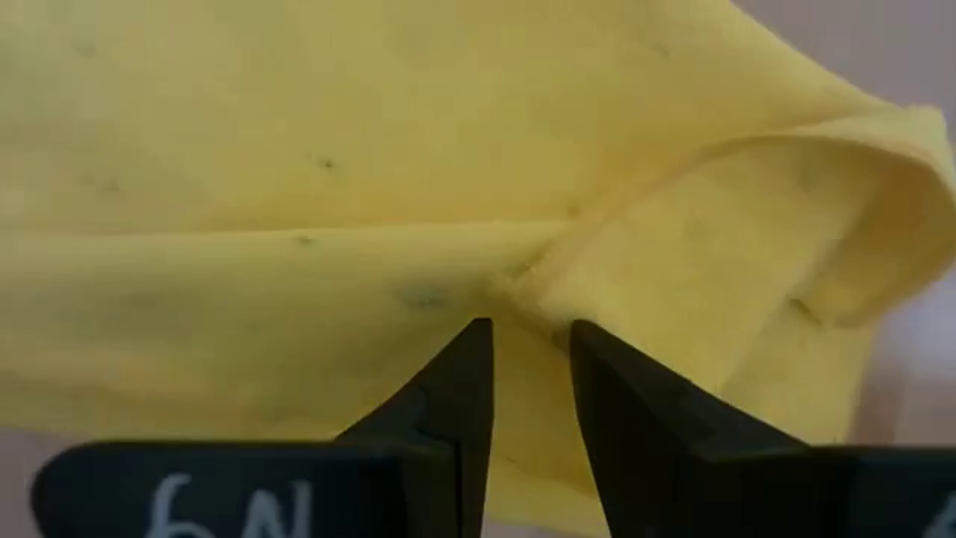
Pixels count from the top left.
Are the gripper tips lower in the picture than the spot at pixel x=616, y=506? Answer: No
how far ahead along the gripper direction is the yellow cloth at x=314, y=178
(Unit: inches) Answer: About 1.1 inches
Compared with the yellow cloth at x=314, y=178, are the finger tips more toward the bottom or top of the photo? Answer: Bottom
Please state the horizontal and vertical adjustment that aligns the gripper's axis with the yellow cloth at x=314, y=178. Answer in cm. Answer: Left by 5.2 centimetres; up by 3.3 centimetres
